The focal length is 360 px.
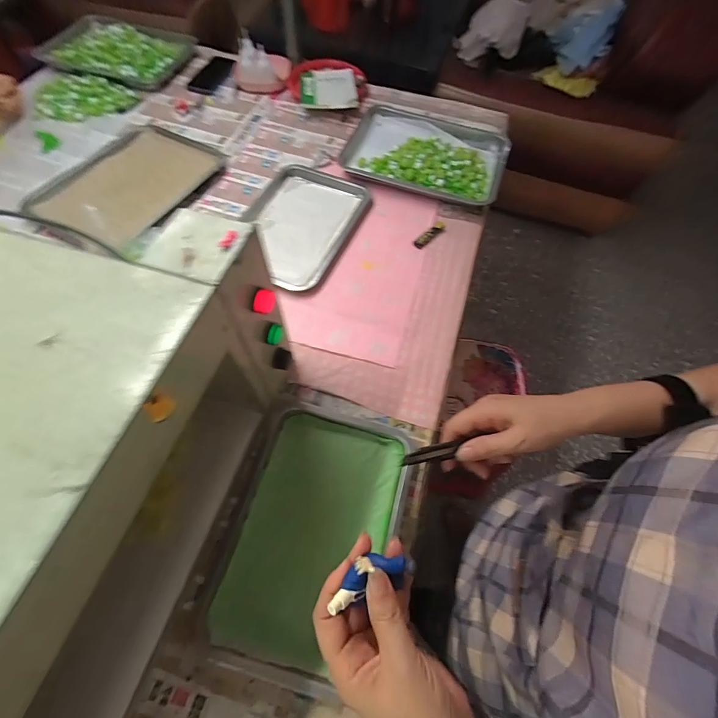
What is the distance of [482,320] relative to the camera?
58.22 inches

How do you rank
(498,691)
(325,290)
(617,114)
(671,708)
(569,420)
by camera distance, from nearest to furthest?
(671,708) < (569,420) < (498,691) < (325,290) < (617,114)

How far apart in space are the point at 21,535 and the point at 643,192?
1.990 meters

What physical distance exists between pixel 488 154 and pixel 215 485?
34.44 inches

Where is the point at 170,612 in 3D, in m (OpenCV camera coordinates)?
(-0.222, 0.299, 0.428)

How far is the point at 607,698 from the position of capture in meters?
0.210

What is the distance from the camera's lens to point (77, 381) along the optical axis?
27.1 cm

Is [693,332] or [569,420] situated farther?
[693,332]

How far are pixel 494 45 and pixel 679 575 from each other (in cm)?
165.6

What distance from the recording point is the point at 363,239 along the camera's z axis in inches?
27.67

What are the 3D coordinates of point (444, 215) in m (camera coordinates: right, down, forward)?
(0.177, -0.297, 0.752)

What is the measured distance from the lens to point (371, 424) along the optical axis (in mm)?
535

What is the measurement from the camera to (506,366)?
0.896 meters

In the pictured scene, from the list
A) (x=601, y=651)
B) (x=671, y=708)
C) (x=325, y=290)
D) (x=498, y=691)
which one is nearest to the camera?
(x=671, y=708)

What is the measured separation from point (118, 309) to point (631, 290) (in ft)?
6.166

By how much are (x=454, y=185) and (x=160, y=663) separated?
2.927ft

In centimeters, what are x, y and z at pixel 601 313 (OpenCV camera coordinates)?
(100.1, -18.8, 150.1)

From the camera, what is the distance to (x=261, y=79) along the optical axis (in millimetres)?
895

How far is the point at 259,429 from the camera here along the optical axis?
1.733ft

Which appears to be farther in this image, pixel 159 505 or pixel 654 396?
pixel 159 505

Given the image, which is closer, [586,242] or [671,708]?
[671,708]

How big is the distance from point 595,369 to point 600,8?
125.8cm

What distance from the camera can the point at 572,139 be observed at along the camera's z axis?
1326 millimetres
